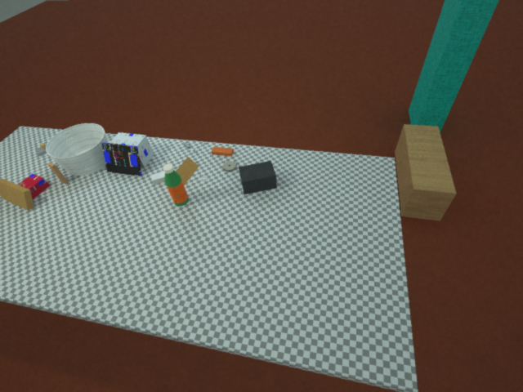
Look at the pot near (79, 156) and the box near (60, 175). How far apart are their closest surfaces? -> 16 millimetres
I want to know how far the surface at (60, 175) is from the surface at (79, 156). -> 112 millimetres
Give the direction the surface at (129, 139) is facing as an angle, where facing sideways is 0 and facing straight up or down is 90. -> 90°
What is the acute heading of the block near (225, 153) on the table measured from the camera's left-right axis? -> 13°
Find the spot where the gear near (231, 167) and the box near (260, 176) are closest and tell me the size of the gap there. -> 54 millimetres
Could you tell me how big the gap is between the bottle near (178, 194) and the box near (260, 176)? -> 189 millimetres
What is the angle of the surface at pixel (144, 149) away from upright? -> 0°
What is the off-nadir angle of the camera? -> 42°
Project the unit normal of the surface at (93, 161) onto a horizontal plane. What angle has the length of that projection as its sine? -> 79°
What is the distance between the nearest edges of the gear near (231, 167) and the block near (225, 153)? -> 35 millimetres
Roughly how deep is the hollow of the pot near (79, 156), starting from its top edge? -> 105 millimetres
